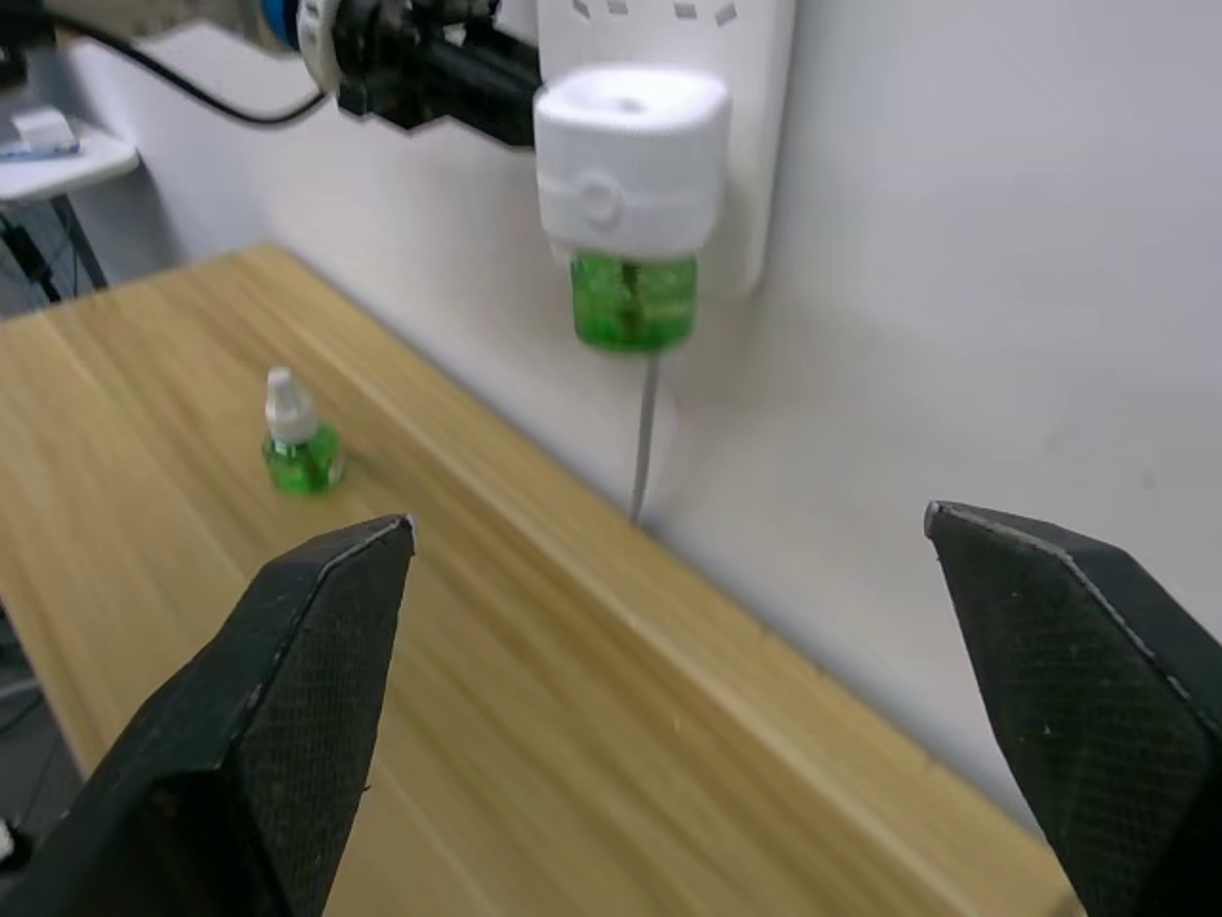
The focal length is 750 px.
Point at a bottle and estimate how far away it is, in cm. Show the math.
Pixel: (302, 453)
Opposite edges: (303, 388), (303, 491)
Size in the image = 491 - 388 = 103 px
Real size ≈ 7.0 cm
Distance from the camera = focal length × real size / size in the image = 750 × 7.0 / 103 = 51.0 cm
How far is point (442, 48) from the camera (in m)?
0.277
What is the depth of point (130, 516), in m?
0.479
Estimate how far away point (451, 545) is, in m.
0.468
